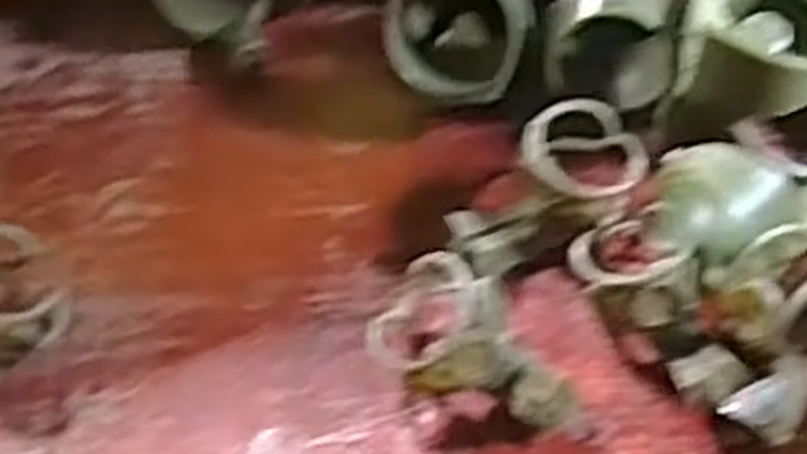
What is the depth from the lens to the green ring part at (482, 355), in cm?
18.9
